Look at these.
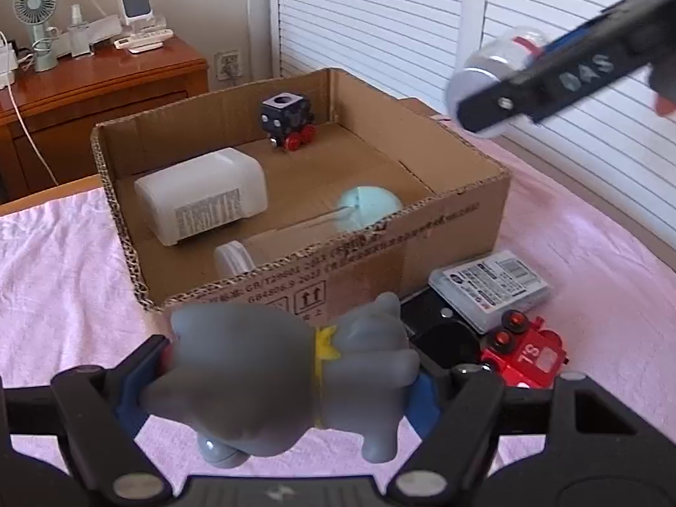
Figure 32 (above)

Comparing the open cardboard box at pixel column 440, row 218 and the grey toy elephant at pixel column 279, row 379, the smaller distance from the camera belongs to the grey toy elephant.
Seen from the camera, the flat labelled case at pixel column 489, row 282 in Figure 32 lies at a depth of thirty centimetres.
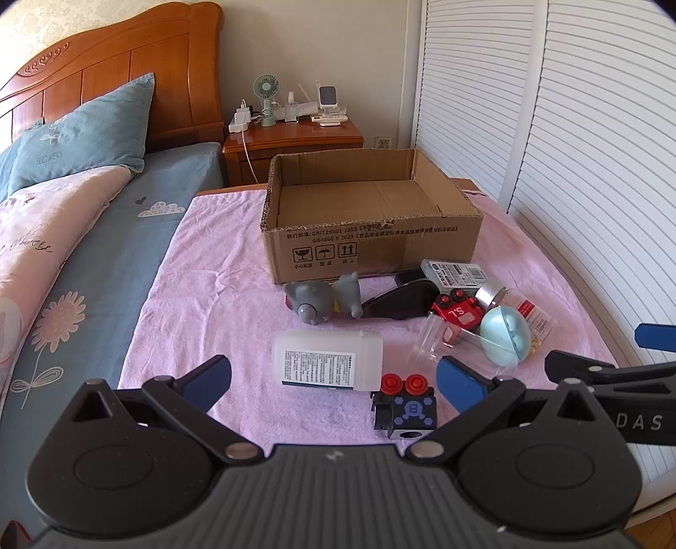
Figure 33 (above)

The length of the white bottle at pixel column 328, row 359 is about eight centimetres.
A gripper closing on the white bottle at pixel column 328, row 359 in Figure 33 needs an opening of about four centimetres.
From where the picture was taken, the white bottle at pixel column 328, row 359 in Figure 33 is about twenty-two centimetres away.
